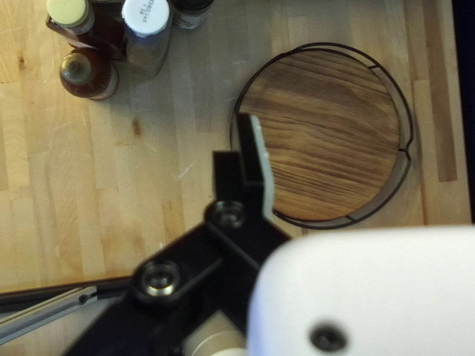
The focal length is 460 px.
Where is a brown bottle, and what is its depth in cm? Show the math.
Pixel: (89, 78)
Edge pixels: (81, 97), (97, 51)
Size in the image = sqrt((97 - 81)**2 + (97 - 51)**2) = 49 px
True size ~ 5.1 cm
Depth = focal length * true size / size in the image = 460 * 5.1 / 49 = 47.9 cm
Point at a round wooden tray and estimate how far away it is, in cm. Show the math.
Pixel: (320, 101)
Edge pixels: (297, 52), (354, 212)
Size in the image = sqrt((354 - 297)**2 + (212 - 52)**2) = 170 px
True size ~ 22.8 cm
Depth = focal length * true size / size in the image = 460 * 22.8 / 170 = 61.7 cm
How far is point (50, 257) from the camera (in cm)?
60.6
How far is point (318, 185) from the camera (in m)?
0.607
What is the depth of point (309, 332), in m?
0.066
